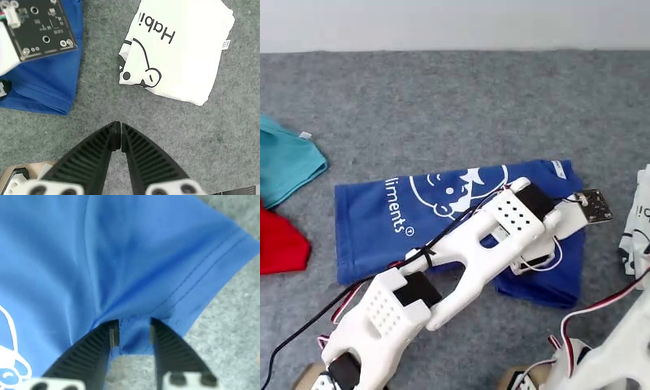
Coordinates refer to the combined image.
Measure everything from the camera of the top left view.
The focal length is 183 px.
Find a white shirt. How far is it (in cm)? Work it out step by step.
Location: (178, 52)
Opposite edges: (129, 29), (220, 56)
Size in the image = √((220 − 129)² + (56 − 29)²) = 95 px
True size ≈ 14.0 cm
Distance = focal length × true size / size in the image = 183 × 14.0 / 95 = 27.0 cm
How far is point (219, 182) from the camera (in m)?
0.335
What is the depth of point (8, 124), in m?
0.239
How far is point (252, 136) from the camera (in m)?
0.343
